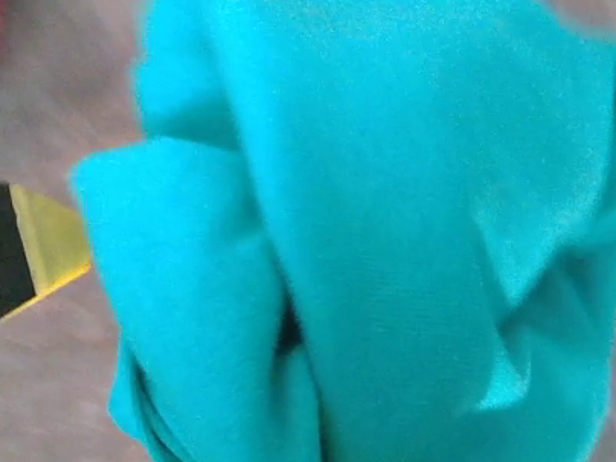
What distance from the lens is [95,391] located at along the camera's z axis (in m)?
0.313

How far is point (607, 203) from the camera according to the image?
0.671 ft

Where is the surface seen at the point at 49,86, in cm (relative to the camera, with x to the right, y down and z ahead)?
(-15.9, -8.9, 37.5)

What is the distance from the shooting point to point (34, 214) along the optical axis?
0.193 metres

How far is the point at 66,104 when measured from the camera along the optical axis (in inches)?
14.37

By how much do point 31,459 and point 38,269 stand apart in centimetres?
18.8

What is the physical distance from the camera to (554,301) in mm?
199

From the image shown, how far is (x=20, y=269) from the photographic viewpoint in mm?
184

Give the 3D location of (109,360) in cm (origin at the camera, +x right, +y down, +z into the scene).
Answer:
(-10.5, 6.9, 31.3)

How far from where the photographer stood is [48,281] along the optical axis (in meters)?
0.194

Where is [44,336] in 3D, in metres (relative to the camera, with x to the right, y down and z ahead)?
(-0.149, 0.060, 0.336)

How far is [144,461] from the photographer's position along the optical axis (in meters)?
0.290

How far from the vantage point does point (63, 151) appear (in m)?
0.359
